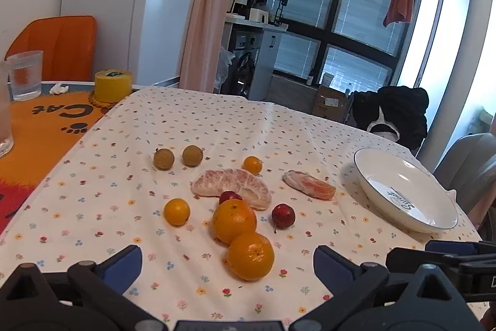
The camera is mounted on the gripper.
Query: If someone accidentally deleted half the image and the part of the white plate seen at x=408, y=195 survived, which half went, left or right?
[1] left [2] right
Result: 1
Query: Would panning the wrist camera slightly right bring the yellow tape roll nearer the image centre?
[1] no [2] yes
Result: 1
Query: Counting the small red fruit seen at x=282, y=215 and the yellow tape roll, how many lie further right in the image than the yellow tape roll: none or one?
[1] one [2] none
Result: 1
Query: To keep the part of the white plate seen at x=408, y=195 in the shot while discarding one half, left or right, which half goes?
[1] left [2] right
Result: 1
